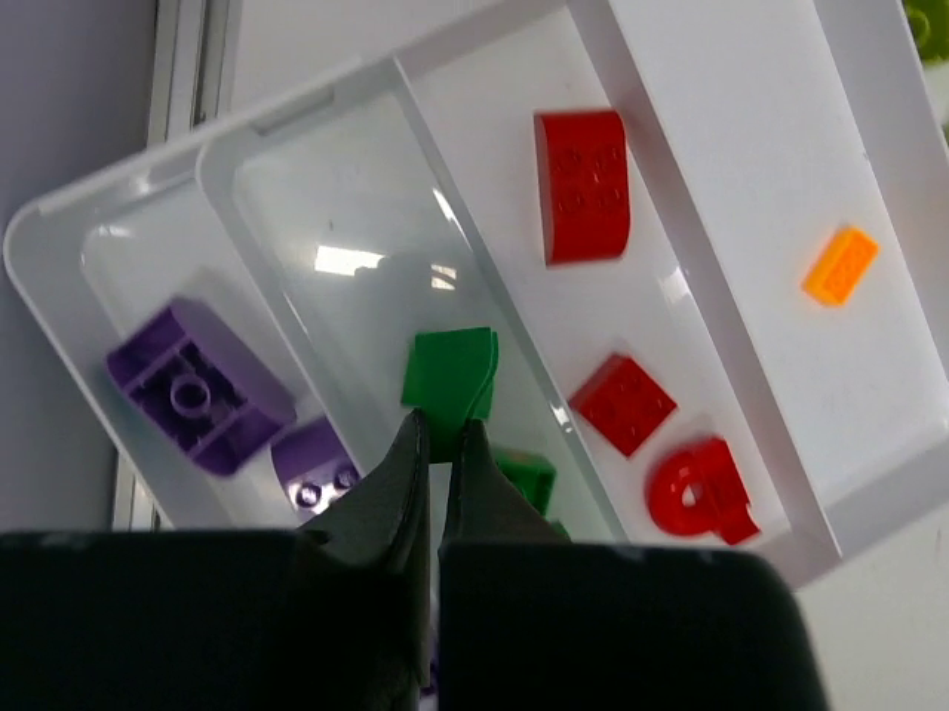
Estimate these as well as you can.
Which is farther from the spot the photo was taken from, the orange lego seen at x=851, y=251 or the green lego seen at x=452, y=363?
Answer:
the orange lego
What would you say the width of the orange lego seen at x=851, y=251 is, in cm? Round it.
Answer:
about 2 cm
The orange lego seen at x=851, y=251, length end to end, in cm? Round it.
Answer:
about 4 cm
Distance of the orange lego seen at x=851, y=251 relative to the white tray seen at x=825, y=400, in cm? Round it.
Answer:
about 7 cm
